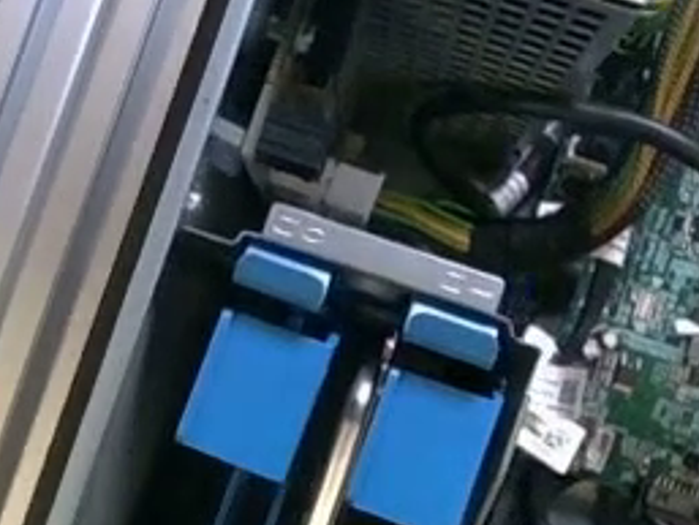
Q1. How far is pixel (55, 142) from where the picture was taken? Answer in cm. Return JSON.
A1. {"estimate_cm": 36.2}

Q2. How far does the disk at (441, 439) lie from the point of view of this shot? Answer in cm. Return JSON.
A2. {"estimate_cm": 19.3}

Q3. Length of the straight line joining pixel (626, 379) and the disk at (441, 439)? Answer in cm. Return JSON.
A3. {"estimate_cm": 15.1}

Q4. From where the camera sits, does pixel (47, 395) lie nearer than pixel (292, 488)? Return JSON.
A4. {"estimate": false}

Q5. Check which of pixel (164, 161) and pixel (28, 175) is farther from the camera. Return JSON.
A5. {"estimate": "pixel (28, 175)"}

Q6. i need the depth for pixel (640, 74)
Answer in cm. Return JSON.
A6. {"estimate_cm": 32.3}

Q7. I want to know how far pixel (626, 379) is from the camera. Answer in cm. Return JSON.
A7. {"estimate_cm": 32.8}

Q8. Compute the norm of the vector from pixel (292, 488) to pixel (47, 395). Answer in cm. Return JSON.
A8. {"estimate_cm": 16.9}

